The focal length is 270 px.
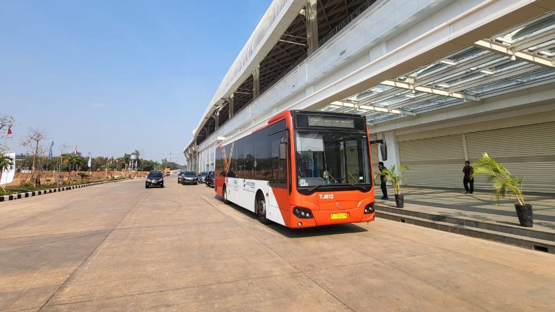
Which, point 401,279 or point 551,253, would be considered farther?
point 551,253

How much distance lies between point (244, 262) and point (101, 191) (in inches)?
938

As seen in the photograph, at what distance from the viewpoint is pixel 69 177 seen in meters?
32.0

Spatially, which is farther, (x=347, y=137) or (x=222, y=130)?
(x=222, y=130)

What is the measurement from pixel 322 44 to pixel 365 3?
257 centimetres

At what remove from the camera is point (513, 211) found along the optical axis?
827 centimetres

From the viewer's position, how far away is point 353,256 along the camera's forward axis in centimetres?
502

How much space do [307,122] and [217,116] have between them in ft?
136

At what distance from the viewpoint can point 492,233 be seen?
629cm

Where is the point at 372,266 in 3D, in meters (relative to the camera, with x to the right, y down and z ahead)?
(1.59, 1.84, 4.50)

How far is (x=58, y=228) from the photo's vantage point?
791 cm

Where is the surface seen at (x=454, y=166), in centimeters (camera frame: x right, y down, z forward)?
(1010, 58, 1537)

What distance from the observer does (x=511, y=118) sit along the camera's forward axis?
1250cm

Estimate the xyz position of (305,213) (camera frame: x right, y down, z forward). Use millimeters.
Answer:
(657, 1324, 6215)

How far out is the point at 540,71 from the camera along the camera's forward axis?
9.77 m

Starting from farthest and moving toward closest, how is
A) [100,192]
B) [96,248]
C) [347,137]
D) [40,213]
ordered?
[100,192] > [40,213] > [347,137] > [96,248]

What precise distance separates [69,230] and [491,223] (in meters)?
11.2

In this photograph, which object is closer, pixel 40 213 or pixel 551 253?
pixel 551 253

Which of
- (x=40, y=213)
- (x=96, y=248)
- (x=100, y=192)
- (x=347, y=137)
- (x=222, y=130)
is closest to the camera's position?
(x=96, y=248)

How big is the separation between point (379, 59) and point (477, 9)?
300cm

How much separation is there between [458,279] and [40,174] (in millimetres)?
37407

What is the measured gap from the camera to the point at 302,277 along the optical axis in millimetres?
4047

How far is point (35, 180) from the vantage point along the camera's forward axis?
2705cm
